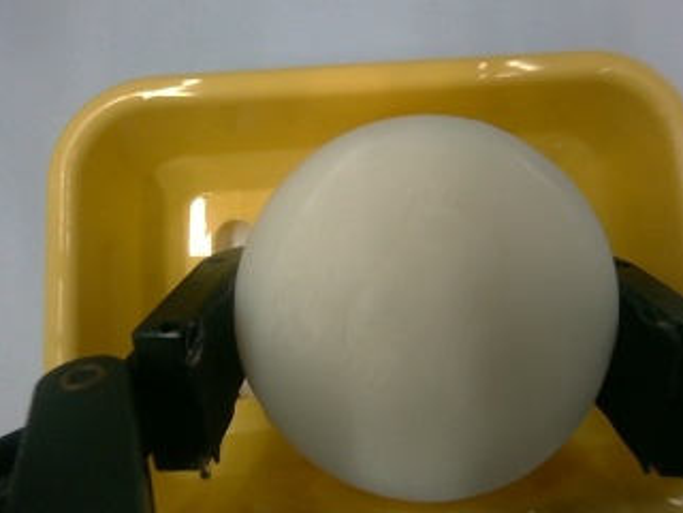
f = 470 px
The spot at (363, 48) is at a depth of 13.2 cm.
The smooth white ball seen at (425, 306) is at a depth of 6.0 cm.
The shallow yellow plastic tray seen at (105, 182) is at a depth of 9.9 cm.
The spot at (459, 82) is at a depth of 9.2 cm.
